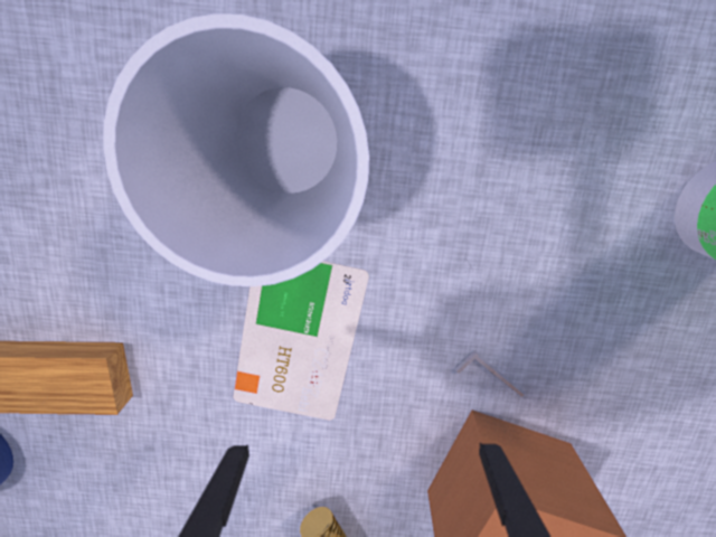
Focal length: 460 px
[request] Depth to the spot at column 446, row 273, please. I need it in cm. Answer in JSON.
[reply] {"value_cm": 21.6}
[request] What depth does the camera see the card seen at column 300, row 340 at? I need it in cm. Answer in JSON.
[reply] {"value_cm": 22.8}
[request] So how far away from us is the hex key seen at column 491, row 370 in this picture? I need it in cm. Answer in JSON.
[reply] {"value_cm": 22.9}
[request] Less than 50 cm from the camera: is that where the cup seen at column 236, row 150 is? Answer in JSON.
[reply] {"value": true}
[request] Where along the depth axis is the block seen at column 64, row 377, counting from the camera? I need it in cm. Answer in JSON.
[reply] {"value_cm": 22.1}
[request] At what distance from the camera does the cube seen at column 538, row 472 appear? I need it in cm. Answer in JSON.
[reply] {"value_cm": 21.1}
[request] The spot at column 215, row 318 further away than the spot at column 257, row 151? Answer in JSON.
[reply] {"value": true}
